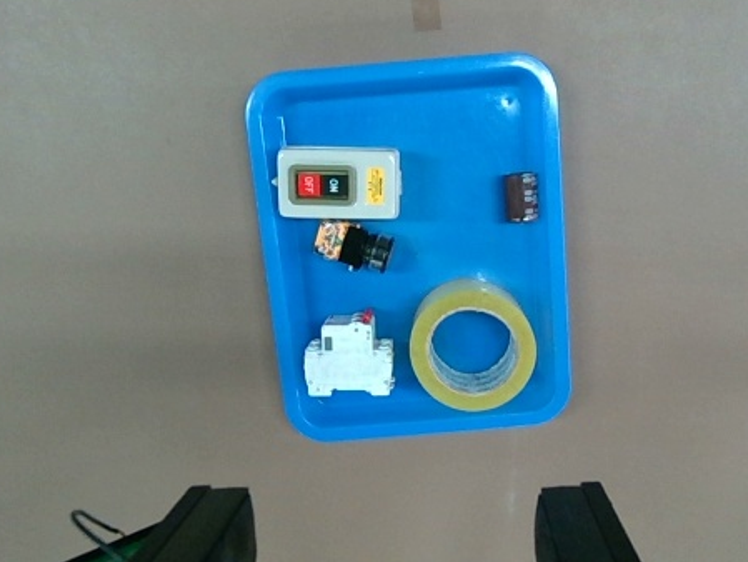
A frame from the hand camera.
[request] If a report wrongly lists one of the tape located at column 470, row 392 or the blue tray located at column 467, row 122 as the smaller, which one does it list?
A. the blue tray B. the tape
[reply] A. the blue tray
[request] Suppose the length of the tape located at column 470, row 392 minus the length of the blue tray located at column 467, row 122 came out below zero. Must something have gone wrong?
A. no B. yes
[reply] A. no
